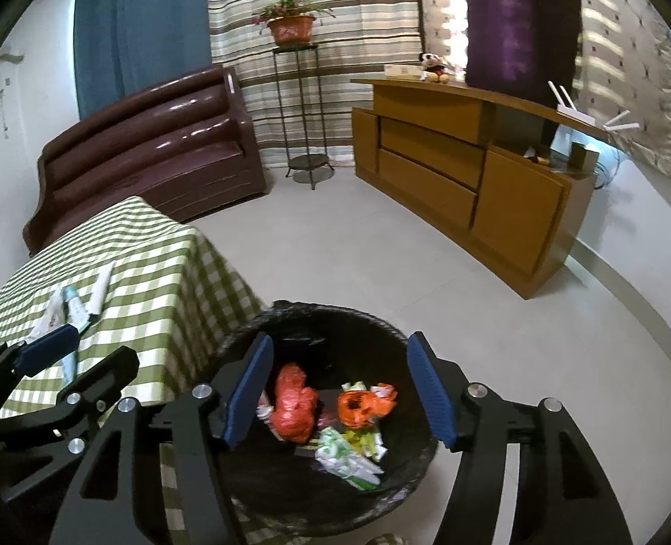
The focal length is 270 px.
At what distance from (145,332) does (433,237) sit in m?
1.233

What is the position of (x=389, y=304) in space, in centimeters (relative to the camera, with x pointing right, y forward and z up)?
(19.2, 95.5, -11.3)

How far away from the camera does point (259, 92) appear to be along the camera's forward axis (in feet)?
5.670

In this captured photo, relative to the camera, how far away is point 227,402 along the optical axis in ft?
0.230

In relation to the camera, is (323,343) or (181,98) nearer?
(323,343)

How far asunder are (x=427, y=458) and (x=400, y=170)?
1349 millimetres

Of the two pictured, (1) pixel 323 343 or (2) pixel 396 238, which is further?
(2) pixel 396 238

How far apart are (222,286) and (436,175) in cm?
104.7

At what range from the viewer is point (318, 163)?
168.5 centimetres

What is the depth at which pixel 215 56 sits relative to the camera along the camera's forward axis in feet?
4.976

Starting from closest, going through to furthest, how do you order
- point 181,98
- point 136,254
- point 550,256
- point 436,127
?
point 136,254 < point 550,256 < point 436,127 < point 181,98

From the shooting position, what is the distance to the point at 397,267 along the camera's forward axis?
1.094 m

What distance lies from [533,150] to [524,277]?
47.5cm

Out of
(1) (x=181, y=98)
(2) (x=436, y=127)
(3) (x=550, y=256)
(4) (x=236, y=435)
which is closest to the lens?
(4) (x=236, y=435)

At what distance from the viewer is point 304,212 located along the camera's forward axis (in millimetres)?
1493

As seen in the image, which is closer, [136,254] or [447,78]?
[136,254]

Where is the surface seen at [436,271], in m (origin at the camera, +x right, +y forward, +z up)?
(0.410, 1.053, 0.005)

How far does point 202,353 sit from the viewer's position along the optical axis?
245 mm

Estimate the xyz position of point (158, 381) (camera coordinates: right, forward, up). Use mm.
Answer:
(-118, 143, -73)

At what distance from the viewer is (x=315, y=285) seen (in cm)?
106.2

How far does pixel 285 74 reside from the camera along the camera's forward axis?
1535 millimetres

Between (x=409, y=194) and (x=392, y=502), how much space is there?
136.5 centimetres

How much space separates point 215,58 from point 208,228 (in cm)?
148.2
